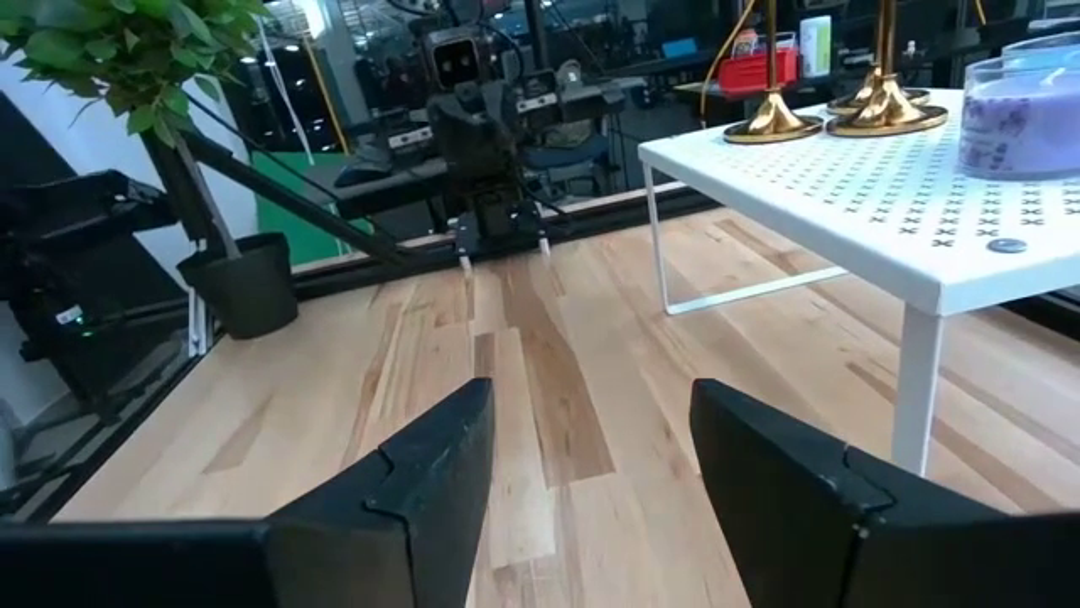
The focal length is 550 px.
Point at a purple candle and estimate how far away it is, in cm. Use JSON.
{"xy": [1021, 107], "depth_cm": 21.2}
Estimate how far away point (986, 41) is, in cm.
254.0
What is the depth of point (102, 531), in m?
0.034
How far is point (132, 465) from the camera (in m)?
0.445
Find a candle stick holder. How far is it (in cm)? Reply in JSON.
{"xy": [778, 125], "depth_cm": 37.2}
